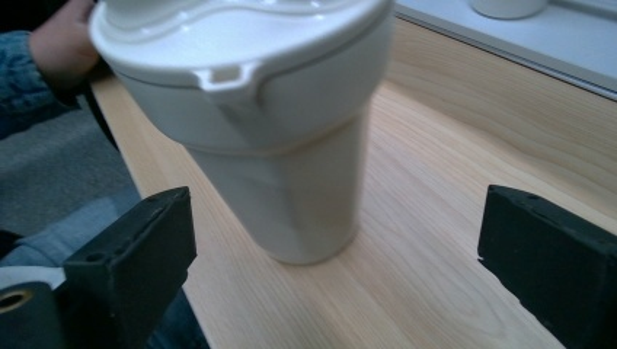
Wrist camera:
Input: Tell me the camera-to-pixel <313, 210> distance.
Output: 6 inches
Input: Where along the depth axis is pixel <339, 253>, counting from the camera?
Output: 7 inches
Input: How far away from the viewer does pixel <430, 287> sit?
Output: 7 inches
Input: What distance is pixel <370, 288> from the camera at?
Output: 7 inches
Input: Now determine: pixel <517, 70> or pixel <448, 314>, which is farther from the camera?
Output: pixel <517, 70>
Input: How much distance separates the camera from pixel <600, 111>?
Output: 9 inches
